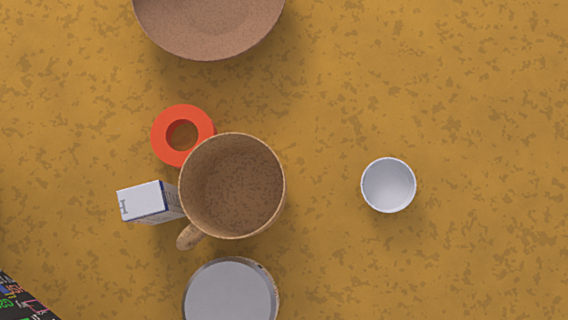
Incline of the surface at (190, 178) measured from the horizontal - 87 degrees
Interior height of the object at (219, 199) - 7.2 centimeters
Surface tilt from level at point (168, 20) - 29 degrees
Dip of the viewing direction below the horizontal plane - 80 degrees
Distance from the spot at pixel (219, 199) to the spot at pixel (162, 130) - 8.6 centimeters
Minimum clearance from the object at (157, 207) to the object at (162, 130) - 2.0 centimeters
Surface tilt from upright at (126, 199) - 90 degrees
